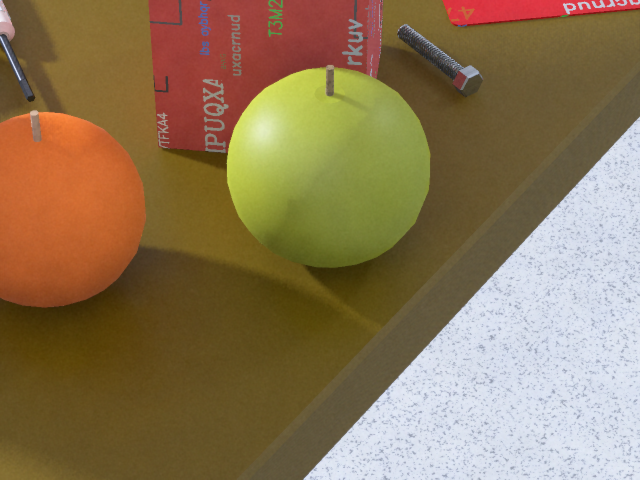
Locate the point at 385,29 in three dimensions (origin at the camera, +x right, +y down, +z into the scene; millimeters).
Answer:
(24, -79, 686)

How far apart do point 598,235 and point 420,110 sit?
1.155 metres

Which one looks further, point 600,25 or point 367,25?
point 600,25

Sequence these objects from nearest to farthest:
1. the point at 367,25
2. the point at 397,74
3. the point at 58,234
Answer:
1. the point at 58,234
2. the point at 367,25
3. the point at 397,74

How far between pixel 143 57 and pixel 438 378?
1001mm

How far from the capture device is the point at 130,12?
0.692 metres

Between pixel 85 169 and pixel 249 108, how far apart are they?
58mm

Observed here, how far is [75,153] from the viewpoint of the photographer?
0.546m

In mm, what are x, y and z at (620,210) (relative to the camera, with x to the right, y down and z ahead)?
(296, -29, 1807)

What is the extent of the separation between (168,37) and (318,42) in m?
0.049

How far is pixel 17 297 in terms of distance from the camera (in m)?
0.554

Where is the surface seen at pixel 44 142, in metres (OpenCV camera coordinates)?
(-0.082, -0.029, 0.547)

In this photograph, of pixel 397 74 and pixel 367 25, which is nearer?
pixel 367 25

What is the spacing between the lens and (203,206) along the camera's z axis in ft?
2.007

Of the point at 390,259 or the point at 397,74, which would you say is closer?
the point at 390,259

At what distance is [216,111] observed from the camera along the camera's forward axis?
619 mm

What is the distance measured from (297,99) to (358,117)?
0.066 feet

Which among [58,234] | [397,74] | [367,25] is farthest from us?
[397,74]

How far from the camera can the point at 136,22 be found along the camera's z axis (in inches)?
27.07

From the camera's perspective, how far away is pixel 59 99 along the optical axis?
25.72 inches

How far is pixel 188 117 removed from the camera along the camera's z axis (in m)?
0.622

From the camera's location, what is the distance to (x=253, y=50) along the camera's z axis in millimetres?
600

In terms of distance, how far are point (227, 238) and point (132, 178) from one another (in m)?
0.053
